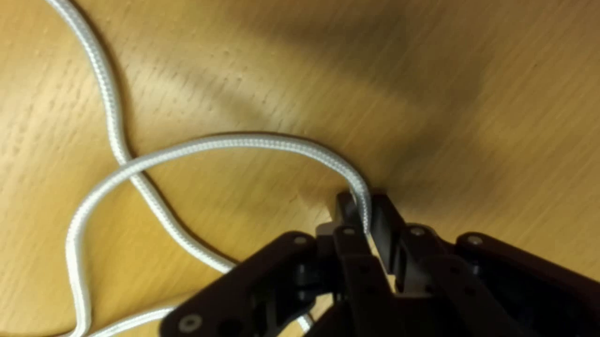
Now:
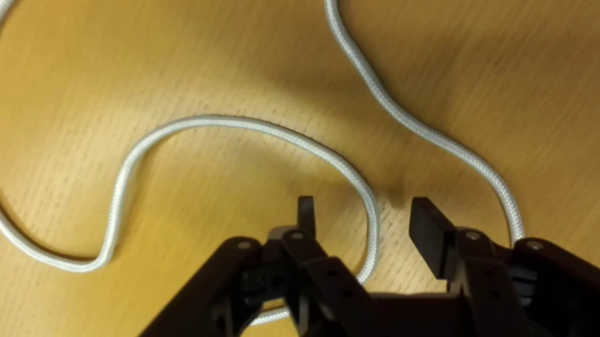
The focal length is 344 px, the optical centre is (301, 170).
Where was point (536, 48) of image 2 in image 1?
[323, 185]
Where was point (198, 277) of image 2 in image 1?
on the gripper
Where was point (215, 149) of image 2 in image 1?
[0, 254]
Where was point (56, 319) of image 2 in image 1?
out of view
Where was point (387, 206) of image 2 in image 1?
hidden
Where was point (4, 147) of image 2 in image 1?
out of view
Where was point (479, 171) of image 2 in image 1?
hidden
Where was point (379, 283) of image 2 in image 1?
out of view
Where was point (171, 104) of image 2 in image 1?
out of view
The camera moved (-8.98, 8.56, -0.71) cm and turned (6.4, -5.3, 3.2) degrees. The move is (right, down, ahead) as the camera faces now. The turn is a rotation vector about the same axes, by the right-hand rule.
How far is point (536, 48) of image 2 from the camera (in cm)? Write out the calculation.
In image 1: (323, 185)
Lens distortion: small
Without the rotation = (323, 185) rotated by (-6.4, 5.3, -3.2) degrees = (358, 222)
Disparity in x = 358 - 536 = -178 px
Pixels from centre = 358 - 301 = 57 px
Depth = (focal length * move right - pixels from centre * move ahead) / disparity = (344 * (-8.98) - 57 * (-0.71)) / (-178) = (-3089.12 - (-40.47)) / (-178) = -3048.65 / (-178) = 17.1 cm
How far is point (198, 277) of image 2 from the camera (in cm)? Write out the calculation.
In image 1: it moves with the camera, so can't triangulate
Depth by eye ~ 10.0 cm
